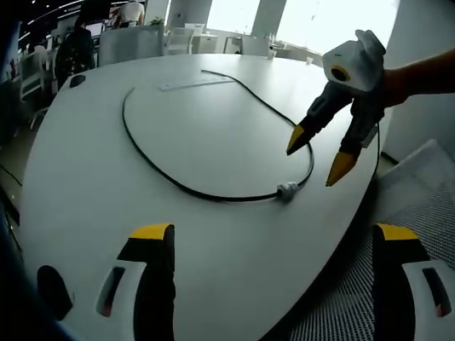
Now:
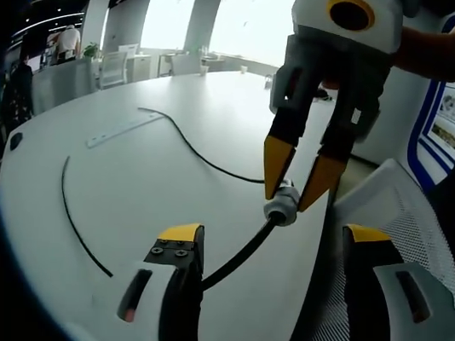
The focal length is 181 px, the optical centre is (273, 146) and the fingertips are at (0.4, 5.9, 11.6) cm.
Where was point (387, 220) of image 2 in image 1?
[425, 198]
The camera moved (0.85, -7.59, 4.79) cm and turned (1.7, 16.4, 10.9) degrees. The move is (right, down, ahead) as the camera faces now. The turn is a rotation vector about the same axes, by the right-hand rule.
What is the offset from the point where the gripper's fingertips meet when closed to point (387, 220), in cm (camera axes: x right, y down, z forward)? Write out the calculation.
Same point in image 1: (425, 198)
Lens distortion: too large to triangulate
Depth ≈ 23.0 cm
Right of the camera ≈ 18.3 cm
Down from the camera ≈ 11.8 cm
Offset = (right, down, depth) - fingertips = (18.3, 11.8, 23.0) - (0.4, 5.9, 11.6) = (17.9, 5.9, 11.4) cm
Would closing now pinch that exact spot? no
